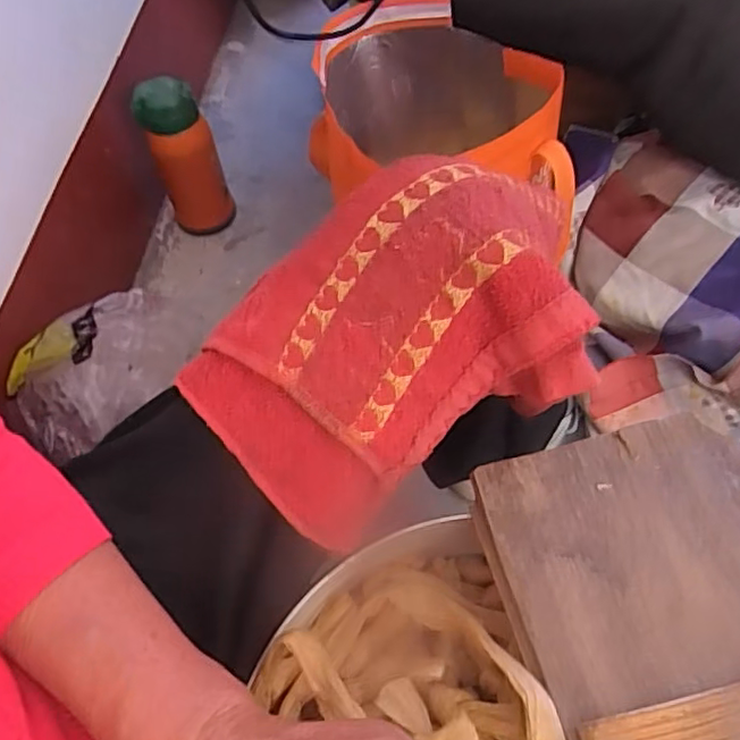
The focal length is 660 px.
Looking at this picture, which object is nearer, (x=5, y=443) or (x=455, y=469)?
(x=5, y=443)

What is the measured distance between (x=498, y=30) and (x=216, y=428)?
0.51 m

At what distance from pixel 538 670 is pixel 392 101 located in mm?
578

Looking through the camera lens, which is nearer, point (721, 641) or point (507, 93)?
point (721, 641)

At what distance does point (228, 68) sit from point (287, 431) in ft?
3.15

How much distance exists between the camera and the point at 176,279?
0.88 metres

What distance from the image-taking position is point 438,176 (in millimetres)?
330

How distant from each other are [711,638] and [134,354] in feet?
1.69

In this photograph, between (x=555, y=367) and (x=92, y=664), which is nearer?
(x=92, y=664)

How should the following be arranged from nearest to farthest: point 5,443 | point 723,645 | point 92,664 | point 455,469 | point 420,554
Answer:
point 92,664 → point 5,443 → point 723,645 → point 420,554 → point 455,469

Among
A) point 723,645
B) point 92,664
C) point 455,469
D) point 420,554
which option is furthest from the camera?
point 455,469

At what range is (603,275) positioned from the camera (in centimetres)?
68.7

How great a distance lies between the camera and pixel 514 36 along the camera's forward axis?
2.163ft

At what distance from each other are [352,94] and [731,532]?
55.4 cm

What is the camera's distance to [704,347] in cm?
63.0

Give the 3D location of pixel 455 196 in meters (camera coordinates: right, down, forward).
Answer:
(0.041, -0.082, 0.319)

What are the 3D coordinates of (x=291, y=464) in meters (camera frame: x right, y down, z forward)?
(-0.040, 0.048, 0.334)

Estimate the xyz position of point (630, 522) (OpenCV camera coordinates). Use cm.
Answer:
(14.6, 8.6, 37.0)

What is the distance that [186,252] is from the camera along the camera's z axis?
35.57 inches

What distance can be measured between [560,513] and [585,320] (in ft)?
0.40

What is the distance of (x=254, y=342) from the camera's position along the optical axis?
0.33 metres

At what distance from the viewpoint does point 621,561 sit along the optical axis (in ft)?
1.18

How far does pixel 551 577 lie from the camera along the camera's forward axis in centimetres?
35.7
